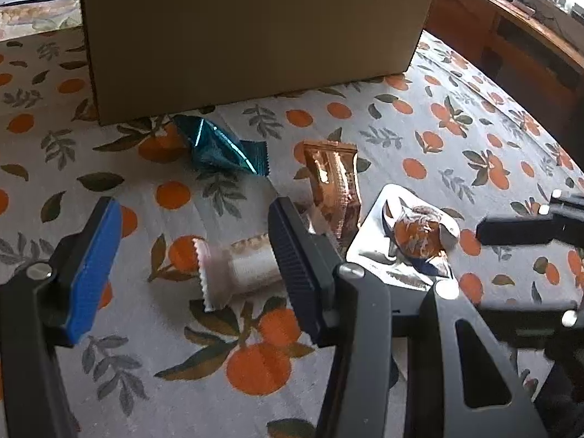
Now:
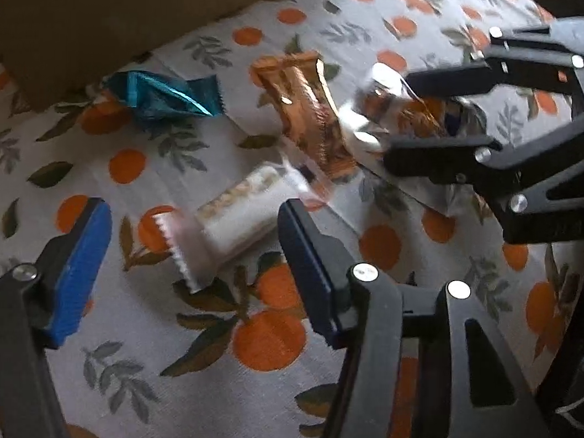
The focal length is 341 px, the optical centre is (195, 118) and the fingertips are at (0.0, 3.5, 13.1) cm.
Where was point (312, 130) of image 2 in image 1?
[338, 207]
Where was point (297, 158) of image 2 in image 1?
[321, 227]
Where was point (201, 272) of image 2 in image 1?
[216, 297]
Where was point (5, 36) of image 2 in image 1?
[100, 53]
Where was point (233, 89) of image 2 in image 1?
[277, 159]
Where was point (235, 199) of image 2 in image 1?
[262, 244]
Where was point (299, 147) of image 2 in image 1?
[325, 218]
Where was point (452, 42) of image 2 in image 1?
[470, 163]
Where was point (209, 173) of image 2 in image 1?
[242, 221]
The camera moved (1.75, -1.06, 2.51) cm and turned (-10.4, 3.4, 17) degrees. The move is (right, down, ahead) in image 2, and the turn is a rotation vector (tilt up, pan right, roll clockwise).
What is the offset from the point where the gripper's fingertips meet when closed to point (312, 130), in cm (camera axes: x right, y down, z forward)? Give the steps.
Same point in image 1: (338, 207)
Lens distortion: too large to triangulate
Depth ~ 14.2 cm
Right of the camera ~ 5.1 cm
Down from the camera ~ 0.5 cm
From the fingertips = (right, down, depth) - fingertips = (5.1, 0.5, 14.2) - (0.0, 3.5, 13.1) = (5.1, -3.0, 1.1) cm
Between the fingers? no
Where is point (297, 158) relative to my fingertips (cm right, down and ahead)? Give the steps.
Same point in image 1: (321, 227)
Lens distortion: too large to triangulate
Depth ~ 14.0 cm
Right of the camera ~ 4.4 cm
Down from the camera ~ 1.7 cm
From the fingertips = (right, down, depth) - fingertips = (4.4, 1.7, 14.0) - (0.0, 3.5, 13.1) = (4.4, -1.8, 0.9) cm
Between the fingers? maybe
